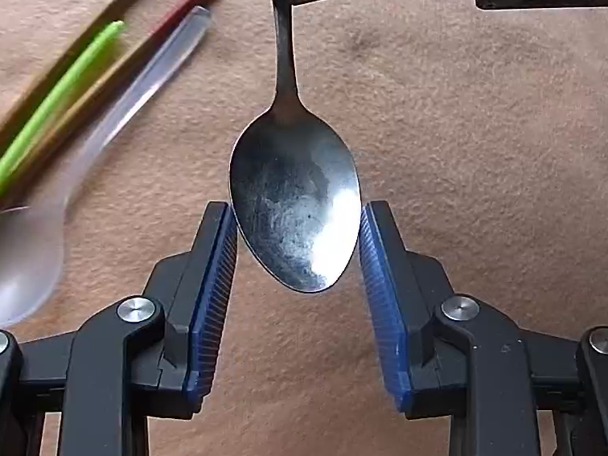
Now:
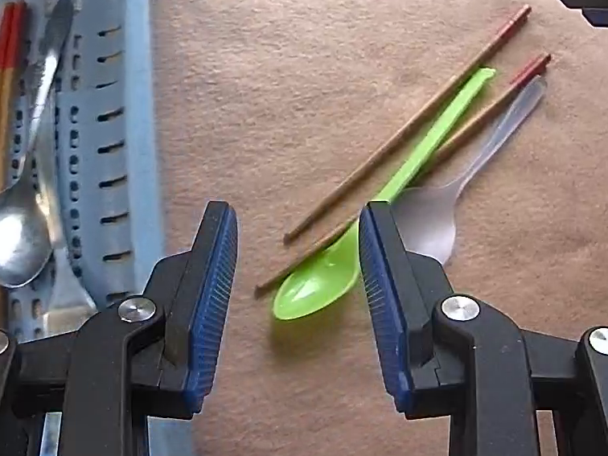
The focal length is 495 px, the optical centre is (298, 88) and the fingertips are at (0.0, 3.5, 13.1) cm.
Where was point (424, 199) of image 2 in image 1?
[27, 220]
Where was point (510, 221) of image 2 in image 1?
[150, 225]
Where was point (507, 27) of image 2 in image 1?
out of view
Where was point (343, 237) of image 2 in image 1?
out of view
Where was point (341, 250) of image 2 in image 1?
out of view
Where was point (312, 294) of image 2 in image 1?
out of view
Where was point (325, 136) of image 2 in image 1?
out of view
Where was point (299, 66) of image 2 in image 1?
out of view
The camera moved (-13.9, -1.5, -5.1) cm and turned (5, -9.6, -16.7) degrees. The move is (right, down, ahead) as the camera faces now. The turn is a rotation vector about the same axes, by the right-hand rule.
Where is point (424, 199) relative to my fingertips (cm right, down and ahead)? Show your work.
Match in image 1: (27, 220)
Lens distortion: too large to triangulate
Depth ≈ 21.2 cm
Right of the camera ≈ 5.6 cm
Down from the camera ≈ 4.9 cm
From the fingertips = (right, down, depth) − fingertips = (5.6, 4.9, 21.2) − (0.0, 3.5, 13.1) = (5.6, 1.4, 8.1) cm
Between the fingers? no
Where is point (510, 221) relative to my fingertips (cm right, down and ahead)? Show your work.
Match in image 1: (150, 225)
Lens distortion: too large to triangulate
Depth ≈ 21.5 cm
Right of the camera ≈ 10.2 cm
Down from the camera ≈ 6.4 cm
From the fingertips = (right, down, depth) − fingertips = (10.2, 6.4, 21.5) − (0.0, 3.5, 13.1) = (10.2, 2.9, 8.4) cm
Between the fingers? no
